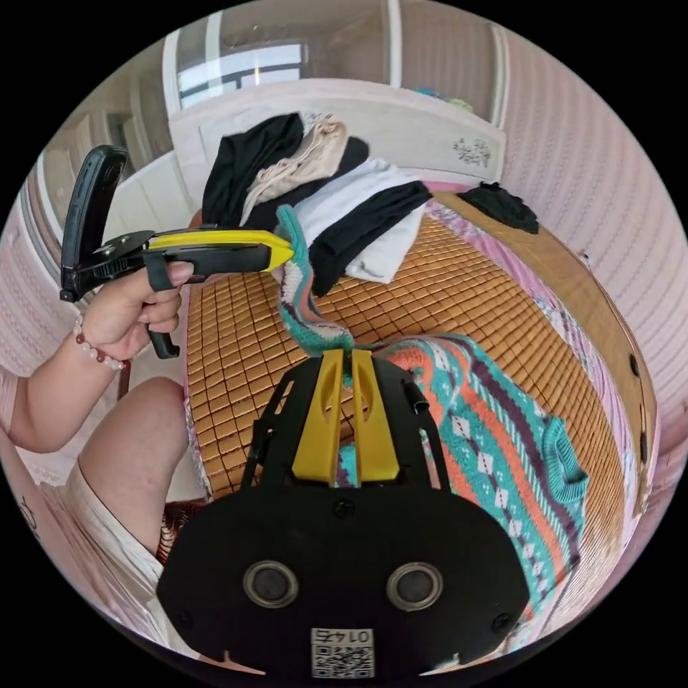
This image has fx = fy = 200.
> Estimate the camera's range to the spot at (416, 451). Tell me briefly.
It's 6.3 centimetres away.
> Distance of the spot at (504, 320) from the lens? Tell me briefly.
About 35.3 centimetres from the camera.
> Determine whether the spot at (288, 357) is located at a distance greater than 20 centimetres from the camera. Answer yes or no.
yes
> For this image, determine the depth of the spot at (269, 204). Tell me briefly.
Roughly 32.4 centimetres from the viewpoint.
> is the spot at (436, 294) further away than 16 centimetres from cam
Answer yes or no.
yes
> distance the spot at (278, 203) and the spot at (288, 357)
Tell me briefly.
Estimated: 30.0 centimetres.
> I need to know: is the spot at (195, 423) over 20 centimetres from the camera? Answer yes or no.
yes
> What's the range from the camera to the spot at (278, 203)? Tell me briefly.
It's about 31.7 centimetres away.
